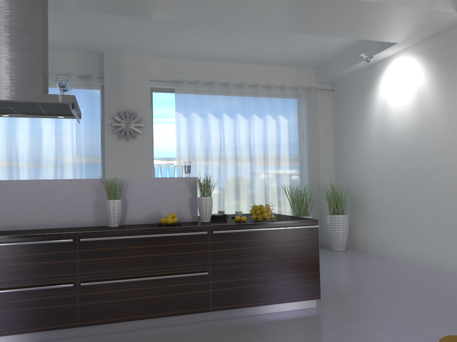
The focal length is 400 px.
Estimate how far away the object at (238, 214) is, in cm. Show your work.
Edges: (232, 216), (246, 214)
Actual span ≈ 16.2 cm
Span in the image = √((246 - 232)² + (216 - 214)²) = 14 px
Depth = focal length · actual span / span in the image = 400 · 16.2 / 14 = 462.9 cm
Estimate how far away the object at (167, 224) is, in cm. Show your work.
Edges: (156, 223), (181, 222)
Actual span ≈ 23.4 cm
Span in the image = √((181 - 156)² + (223 - 222)²) = 25 px
Depth = focal length · actual span / span in the image = 400 · 23.4 / 25 = 374.4 cm
